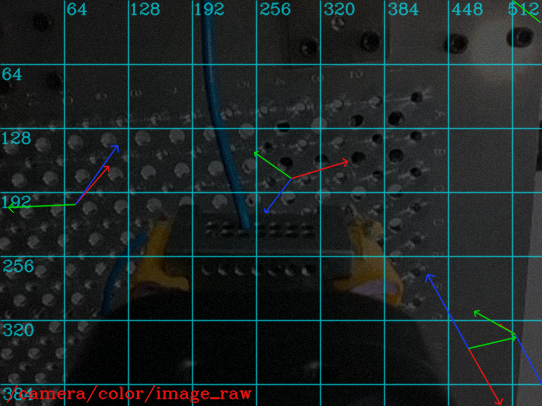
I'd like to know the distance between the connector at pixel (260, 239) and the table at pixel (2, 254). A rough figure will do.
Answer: 26 cm
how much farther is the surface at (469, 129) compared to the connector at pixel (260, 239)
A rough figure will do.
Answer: 16 cm
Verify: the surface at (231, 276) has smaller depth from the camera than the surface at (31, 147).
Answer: yes
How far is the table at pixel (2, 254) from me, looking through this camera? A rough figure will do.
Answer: 32 cm
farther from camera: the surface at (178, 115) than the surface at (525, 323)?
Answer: no
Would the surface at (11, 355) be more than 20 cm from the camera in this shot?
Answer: yes
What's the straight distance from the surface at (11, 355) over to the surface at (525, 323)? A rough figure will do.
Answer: 35 cm
